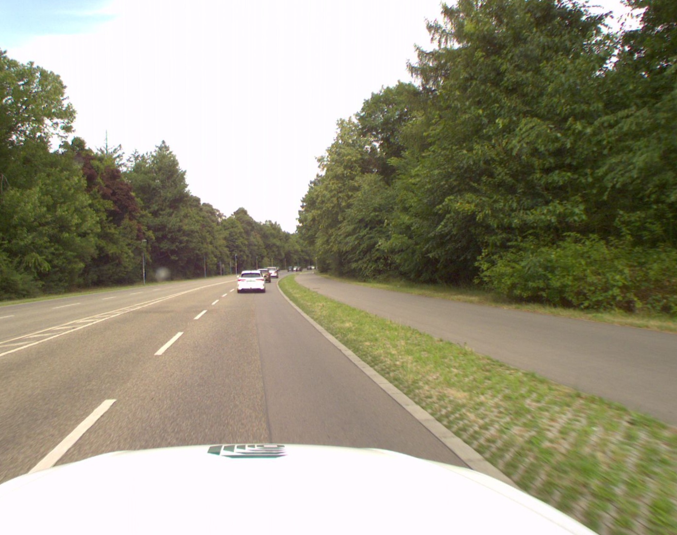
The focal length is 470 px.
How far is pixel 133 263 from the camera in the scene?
50.3 metres

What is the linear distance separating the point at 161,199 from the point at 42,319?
53.7 meters

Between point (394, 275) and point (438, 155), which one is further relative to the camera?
point (394, 275)

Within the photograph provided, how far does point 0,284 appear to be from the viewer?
83.6 feet

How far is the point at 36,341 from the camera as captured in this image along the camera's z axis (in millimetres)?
9097

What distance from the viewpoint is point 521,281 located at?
15410 millimetres

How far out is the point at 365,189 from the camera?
39.3 m

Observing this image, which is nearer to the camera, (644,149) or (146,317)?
(644,149)

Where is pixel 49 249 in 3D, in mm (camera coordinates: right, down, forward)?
(-21282, -1322, 31058)

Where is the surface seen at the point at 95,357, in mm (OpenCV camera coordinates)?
(-4226, 1548, 7485)

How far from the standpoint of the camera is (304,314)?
606 inches

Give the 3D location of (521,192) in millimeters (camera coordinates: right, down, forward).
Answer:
(5401, -2312, 16155)

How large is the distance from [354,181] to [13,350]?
40.9m

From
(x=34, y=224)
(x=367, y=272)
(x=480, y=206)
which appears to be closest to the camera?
(x=480, y=206)

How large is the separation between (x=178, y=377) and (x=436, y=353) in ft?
13.5

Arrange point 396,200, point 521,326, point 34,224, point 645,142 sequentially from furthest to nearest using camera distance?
point 396,200 → point 34,224 → point 645,142 → point 521,326

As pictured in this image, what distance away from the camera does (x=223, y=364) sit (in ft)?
24.1

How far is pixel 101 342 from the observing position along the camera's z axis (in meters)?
9.08

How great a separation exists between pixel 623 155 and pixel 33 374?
14348 millimetres

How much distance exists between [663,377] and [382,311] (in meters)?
9.34

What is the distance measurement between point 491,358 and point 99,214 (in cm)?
4201

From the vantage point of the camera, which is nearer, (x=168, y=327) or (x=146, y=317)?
(x=168, y=327)

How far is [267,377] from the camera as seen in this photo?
6.53 metres
